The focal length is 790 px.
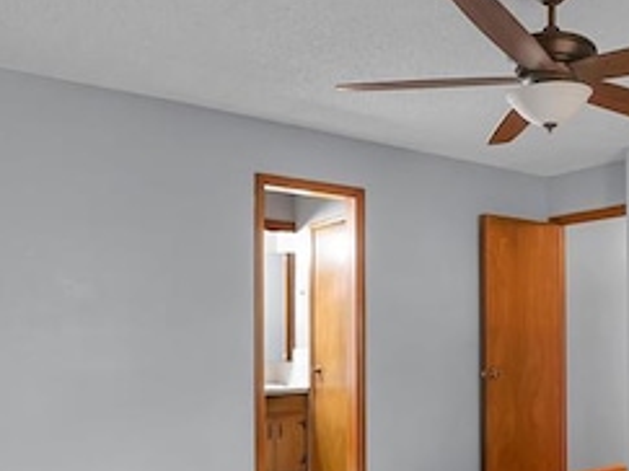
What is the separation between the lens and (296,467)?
6.52m

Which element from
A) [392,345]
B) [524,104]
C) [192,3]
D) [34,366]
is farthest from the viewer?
[392,345]

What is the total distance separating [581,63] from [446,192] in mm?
2948

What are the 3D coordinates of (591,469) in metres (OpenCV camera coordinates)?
(2.30, 1.95, 6.09)

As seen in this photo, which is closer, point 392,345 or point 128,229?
point 128,229

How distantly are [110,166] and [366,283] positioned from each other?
1.66 meters

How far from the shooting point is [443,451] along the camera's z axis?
17.2 ft

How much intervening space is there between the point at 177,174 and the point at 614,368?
4074mm

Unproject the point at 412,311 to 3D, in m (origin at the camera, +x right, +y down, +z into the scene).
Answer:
(0.67, 0.52, 5.24)

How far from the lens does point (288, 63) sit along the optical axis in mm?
3798

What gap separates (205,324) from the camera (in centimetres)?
449

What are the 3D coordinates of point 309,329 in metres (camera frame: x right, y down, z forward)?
(-0.01, 0.79, 6.57)

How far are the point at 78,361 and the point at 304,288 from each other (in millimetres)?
2787

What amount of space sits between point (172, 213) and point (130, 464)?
1327mm

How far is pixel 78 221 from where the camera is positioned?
4218 millimetres

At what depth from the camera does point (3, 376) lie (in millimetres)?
3962

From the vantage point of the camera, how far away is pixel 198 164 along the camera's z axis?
4573 millimetres

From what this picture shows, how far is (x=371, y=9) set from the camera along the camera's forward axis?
3.13 metres

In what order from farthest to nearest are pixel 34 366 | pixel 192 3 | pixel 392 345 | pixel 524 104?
1. pixel 392 345
2. pixel 34 366
3. pixel 192 3
4. pixel 524 104

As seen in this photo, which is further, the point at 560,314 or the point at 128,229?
the point at 560,314

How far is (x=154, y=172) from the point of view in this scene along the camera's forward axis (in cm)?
444

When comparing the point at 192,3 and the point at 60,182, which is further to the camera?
the point at 60,182

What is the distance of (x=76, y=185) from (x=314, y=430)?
3.13 meters
